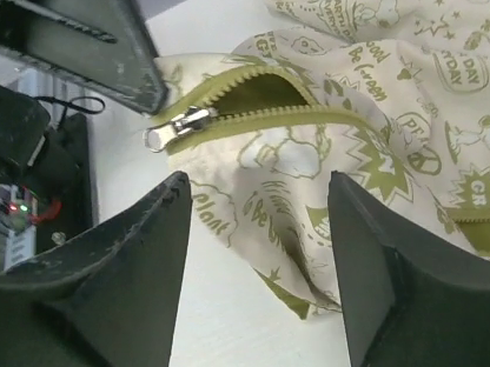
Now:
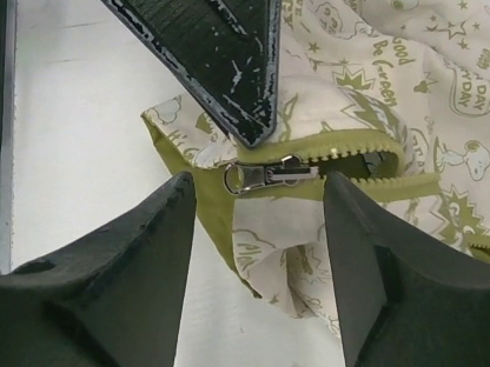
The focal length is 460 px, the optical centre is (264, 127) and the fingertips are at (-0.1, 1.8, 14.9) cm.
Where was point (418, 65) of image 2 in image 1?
[394, 56]
